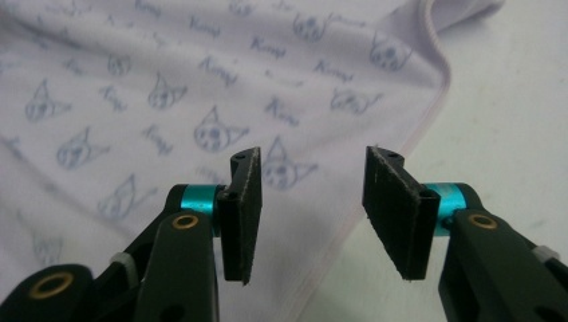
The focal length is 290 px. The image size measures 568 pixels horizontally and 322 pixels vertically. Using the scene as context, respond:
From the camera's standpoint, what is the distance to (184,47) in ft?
0.67

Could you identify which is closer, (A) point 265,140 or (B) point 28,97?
(A) point 265,140

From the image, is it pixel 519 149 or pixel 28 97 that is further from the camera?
pixel 28 97

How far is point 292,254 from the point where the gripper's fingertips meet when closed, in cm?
4.1

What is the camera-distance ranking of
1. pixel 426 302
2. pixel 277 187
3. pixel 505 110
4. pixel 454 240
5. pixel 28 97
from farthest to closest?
pixel 28 97 > pixel 505 110 > pixel 277 187 > pixel 426 302 > pixel 454 240

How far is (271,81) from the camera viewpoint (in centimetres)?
19.1

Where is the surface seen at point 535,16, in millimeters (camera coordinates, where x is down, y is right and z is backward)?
(-115, 201, -231)

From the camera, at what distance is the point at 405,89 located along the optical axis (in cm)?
19.0

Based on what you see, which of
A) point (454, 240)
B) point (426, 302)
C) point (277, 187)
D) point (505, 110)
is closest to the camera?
point (454, 240)

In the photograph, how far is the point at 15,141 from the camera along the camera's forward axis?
0.17m

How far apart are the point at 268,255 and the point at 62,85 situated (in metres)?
0.19

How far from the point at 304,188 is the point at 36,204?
0.14 metres

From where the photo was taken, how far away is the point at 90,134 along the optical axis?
0.574 ft

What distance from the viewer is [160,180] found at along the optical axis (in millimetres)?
156

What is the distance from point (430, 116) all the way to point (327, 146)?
0.07m

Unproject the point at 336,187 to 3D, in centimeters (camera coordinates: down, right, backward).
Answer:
(1.4, 2.7, -15.0)

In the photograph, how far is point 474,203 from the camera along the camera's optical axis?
7.5 centimetres

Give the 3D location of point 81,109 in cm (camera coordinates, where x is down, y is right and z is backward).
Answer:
(-3.3, -13.2, -18.8)

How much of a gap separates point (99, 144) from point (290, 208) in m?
0.12

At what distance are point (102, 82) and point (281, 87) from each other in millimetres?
125

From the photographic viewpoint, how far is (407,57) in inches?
7.55

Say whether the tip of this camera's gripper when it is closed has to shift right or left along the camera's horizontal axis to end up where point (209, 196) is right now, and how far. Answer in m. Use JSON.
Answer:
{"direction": "left", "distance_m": 0.029}

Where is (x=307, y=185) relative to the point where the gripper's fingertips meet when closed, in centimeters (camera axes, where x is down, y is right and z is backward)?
(0.6, 0.3, -3.9)

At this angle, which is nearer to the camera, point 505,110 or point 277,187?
point 277,187

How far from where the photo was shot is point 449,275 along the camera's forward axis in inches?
2.78

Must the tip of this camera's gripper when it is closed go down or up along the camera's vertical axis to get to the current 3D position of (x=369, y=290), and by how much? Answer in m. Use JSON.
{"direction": "down", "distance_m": 0.048}
